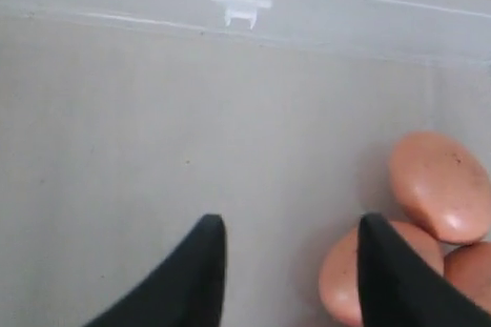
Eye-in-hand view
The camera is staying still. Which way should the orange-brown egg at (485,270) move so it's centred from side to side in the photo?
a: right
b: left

b

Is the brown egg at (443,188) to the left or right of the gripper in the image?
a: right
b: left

a

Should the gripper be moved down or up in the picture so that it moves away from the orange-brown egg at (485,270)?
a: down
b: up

b

